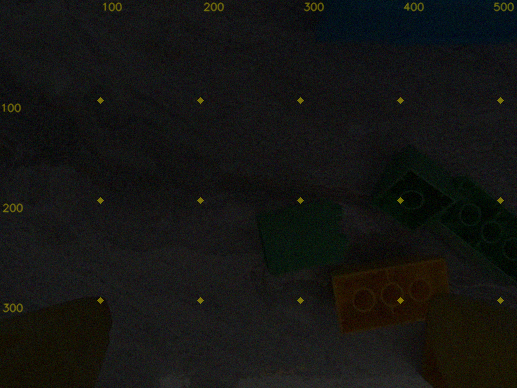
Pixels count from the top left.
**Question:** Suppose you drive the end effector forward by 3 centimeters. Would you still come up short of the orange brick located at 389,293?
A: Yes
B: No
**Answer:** A: Yes

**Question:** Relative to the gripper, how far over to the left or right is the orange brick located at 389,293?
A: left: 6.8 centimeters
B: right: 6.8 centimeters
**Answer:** B: right: 6.8 centimeters

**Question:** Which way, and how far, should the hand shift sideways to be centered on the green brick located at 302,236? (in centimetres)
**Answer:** Right: 1.8 centimeters.

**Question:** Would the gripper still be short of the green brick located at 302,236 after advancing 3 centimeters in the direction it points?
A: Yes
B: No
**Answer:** A: Yes

